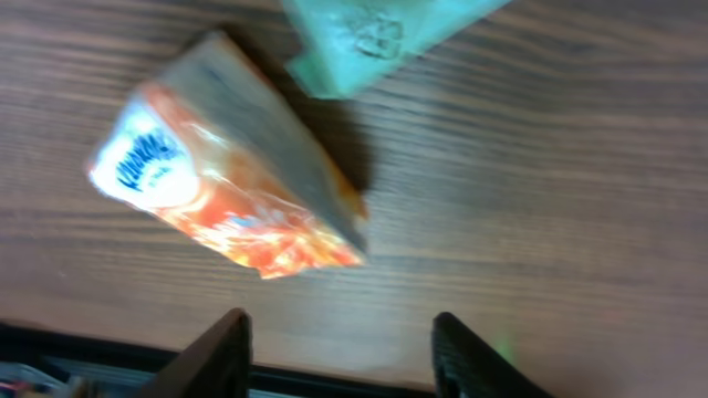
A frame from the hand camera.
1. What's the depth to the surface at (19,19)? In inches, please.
4 inches.
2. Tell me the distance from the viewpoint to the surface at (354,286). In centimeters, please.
18 centimeters.
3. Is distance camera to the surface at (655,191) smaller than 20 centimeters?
Yes.
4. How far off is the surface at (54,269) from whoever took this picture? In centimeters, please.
22 centimeters.
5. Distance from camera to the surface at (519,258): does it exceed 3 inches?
Yes.
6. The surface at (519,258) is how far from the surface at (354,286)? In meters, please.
0.08 meters.
